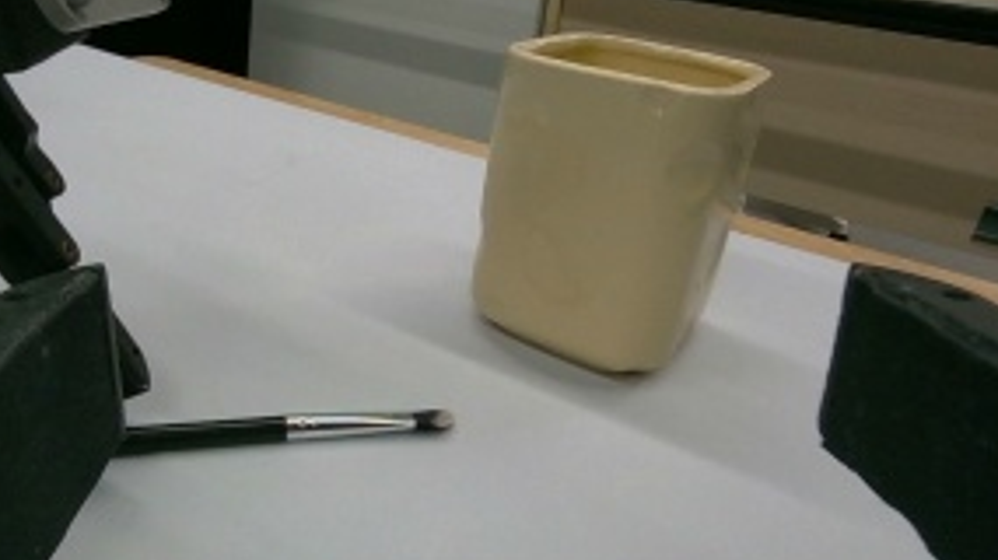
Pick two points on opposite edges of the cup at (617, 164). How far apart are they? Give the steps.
True size ~ 13.2 cm
Edge pixels: (578, 362), (642, 42)
Size in the image = sqrt((642 - 578)**2 + (362 - 42)**2) = 326 px
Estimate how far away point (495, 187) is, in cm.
27.7
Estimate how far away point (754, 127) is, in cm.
26.6
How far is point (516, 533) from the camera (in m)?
0.206
